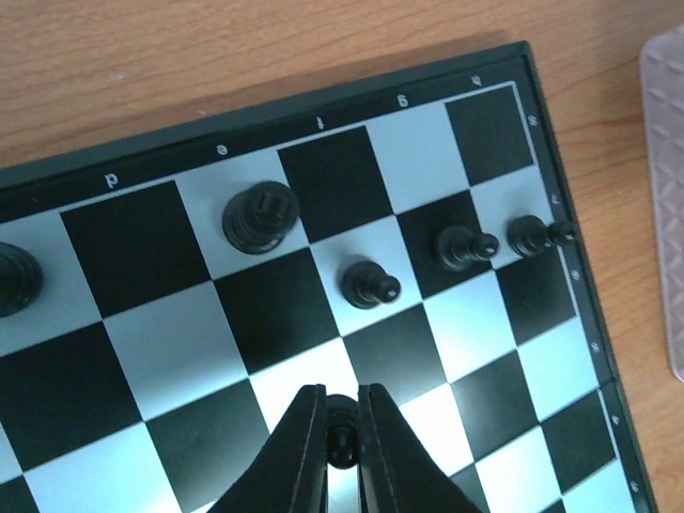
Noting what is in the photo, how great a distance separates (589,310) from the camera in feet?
0.557

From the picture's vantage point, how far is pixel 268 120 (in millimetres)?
130

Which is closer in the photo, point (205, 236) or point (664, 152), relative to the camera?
point (205, 236)

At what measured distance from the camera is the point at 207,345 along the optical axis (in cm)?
12.4

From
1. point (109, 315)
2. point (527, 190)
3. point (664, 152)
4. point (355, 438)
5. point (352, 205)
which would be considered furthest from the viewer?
point (664, 152)

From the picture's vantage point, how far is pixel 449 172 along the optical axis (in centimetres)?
14.9

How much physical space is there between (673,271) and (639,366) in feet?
0.156

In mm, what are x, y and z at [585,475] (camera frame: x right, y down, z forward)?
(100, 88, 168)

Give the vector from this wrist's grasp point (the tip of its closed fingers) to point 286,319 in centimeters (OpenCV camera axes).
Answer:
(-1.8, -1.6, 3.6)

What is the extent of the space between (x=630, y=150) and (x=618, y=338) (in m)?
0.089

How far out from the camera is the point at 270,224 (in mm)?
90

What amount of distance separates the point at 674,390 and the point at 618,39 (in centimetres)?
17.3

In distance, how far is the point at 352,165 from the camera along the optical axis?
138 mm

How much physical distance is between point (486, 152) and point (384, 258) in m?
0.057

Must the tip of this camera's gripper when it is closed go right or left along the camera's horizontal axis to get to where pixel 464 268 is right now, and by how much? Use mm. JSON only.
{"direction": "right", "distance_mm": 42}

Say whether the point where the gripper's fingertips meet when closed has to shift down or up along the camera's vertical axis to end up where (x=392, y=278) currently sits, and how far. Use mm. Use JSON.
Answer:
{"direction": "up", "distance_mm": 29}

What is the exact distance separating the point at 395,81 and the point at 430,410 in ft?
0.377

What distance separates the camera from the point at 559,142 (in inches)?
7.24

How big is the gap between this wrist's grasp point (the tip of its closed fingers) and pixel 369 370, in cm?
4.6

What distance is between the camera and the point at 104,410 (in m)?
0.116

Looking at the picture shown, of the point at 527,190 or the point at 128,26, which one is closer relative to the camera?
the point at 128,26

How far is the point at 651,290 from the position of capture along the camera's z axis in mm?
201

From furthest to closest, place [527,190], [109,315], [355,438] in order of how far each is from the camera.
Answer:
[527,190] → [109,315] → [355,438]

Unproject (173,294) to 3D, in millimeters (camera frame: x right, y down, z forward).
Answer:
(-48, 11, 122)

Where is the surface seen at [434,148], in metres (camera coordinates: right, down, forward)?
(0.034, -0.039, 0.147)

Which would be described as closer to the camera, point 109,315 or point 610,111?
point 109,315

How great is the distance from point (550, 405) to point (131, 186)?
168 mm
